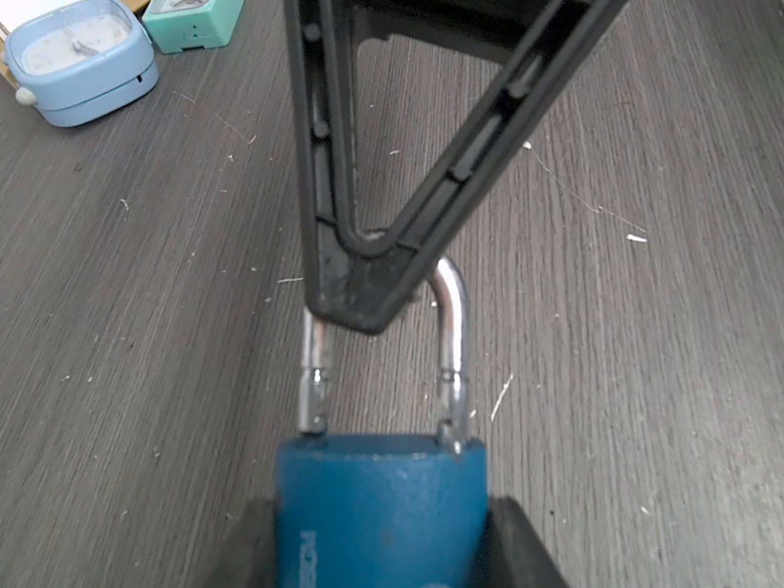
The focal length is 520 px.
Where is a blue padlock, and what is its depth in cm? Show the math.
Position in the image: (382, 501)
Opposite edges: (277, 472), (486, 474)
Size in the image = √((486 - 277)² + (474 - 472)²) = 209 px
Actual size ≈ 3.7 cm
Depth = focal length · actual size / size in the image = 520 · 3.7 / 209 = 9.2 cm
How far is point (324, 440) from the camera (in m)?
0.097
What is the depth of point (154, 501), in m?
0.226
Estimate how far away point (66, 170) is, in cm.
36.2
